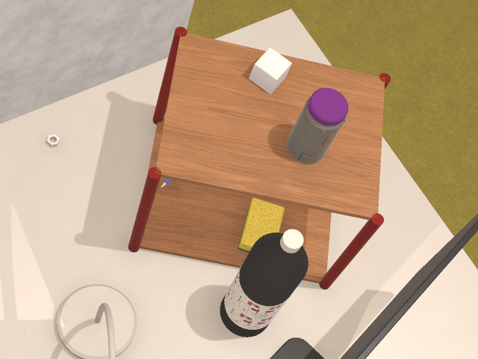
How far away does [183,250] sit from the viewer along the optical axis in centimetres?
158.6

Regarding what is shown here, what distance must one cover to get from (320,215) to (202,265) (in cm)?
24.0

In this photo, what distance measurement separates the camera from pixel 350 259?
1.499m

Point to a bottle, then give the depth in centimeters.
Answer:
[264, 283], 134.5 centimeters

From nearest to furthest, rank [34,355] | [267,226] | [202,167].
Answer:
1. [202,167]
2. [34,355]
3. [267,226]

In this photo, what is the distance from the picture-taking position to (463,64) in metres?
2.784

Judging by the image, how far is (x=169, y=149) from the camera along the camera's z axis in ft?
4.470

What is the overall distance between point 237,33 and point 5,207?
57.7 cm

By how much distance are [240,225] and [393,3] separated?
4.702 feet

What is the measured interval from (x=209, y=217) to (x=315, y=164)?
0.290 m

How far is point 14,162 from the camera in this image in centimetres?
160.4

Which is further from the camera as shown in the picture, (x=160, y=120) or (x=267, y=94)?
(x=160, y=120)

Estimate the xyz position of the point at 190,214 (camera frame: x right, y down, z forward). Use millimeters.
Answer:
(-84, 60, 1620)

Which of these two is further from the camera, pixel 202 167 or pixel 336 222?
pixel 336 222

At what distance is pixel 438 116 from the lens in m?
2.678

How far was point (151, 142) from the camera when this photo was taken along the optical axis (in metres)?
1.678

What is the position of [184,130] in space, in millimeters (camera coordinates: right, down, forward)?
(-80, -73, 1383)

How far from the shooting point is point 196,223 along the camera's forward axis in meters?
1.614

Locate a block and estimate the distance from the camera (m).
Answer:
(269, 70), 1.412 m
